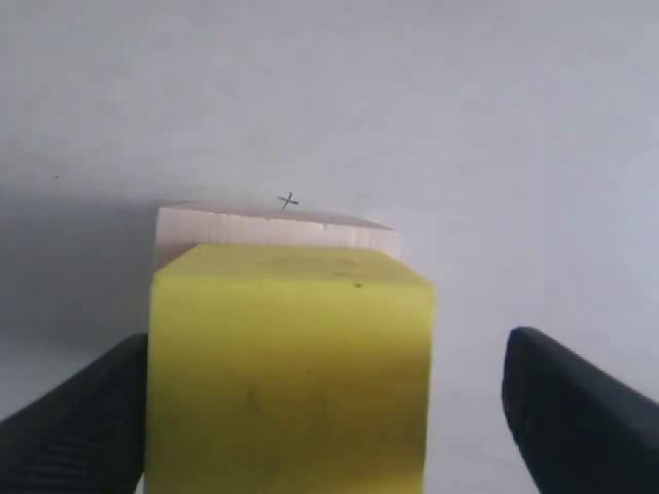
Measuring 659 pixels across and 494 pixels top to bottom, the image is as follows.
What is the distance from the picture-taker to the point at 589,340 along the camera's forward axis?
0.855 feet

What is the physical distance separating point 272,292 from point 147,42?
0.569ft

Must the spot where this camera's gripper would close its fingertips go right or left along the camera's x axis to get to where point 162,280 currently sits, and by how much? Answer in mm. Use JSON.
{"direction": "left", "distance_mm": 35}

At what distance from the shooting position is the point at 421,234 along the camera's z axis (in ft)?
0.82

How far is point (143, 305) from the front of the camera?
24.0cm

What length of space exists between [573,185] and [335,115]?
0.12 metres

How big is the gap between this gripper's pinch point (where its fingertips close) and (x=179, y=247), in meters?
0.07

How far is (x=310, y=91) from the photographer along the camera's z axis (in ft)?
0.79

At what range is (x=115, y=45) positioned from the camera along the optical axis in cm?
23.0

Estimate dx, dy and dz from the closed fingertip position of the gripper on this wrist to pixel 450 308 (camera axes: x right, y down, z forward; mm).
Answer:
(60, 7, 133)

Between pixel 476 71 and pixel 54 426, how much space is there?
0.23 metres

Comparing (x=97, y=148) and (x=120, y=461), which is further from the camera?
(x=97, y=148)

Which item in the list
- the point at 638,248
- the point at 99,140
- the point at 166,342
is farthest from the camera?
the point at 638,248

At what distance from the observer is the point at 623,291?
0.26 metres

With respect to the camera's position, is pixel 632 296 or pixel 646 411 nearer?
pixel 646 411

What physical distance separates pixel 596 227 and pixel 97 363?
0.786ft

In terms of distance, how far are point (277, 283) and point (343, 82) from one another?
0.16 m

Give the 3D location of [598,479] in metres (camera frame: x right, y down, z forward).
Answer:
(0.044, 0.041, 0.083)

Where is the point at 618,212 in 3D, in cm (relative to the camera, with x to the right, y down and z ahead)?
(14.6, -0.8, 25.7)

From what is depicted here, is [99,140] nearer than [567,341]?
Yes

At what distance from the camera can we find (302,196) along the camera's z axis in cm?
24.2

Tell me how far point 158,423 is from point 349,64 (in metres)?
0.19

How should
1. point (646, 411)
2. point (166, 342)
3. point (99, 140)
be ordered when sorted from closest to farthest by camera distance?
point (646, 411) → point (166, 342) → point (99, 140)

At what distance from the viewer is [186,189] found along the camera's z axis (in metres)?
0.24

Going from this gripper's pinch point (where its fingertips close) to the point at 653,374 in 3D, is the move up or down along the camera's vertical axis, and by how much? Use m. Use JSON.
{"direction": "down", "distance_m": 0.042}

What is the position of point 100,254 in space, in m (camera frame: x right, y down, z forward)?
(-0.105, 0.013, 0.236)

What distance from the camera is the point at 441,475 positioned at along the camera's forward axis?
260 mm
